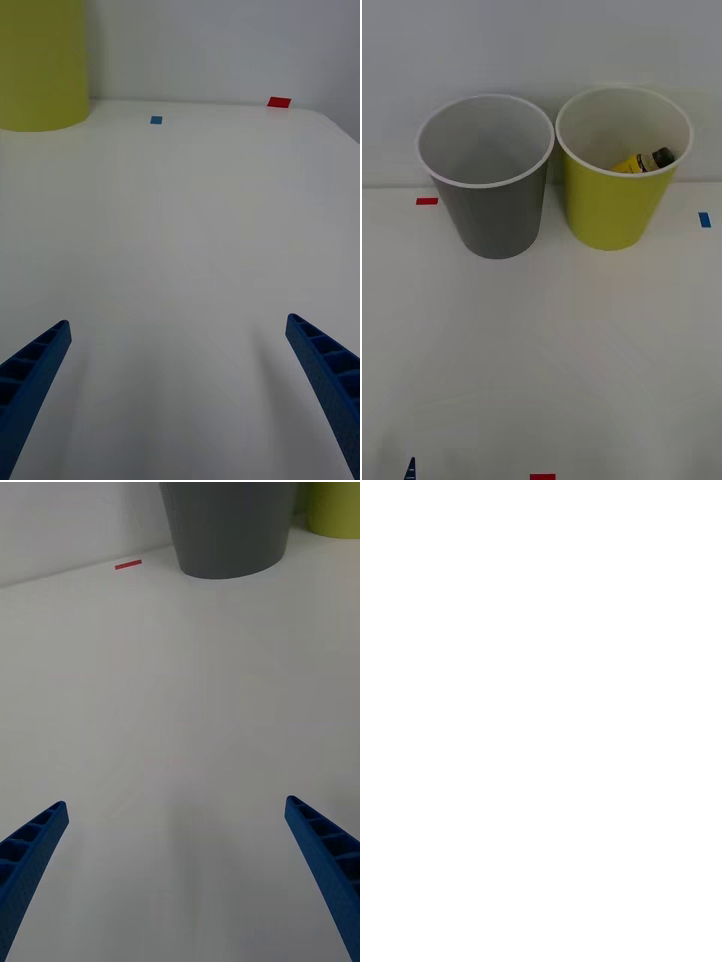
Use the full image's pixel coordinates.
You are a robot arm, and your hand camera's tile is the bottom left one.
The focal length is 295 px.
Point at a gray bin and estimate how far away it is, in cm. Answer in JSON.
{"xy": [225, 527], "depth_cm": 35.0}
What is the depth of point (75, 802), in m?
0.206
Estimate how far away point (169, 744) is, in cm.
22.6
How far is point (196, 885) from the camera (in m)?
0.159
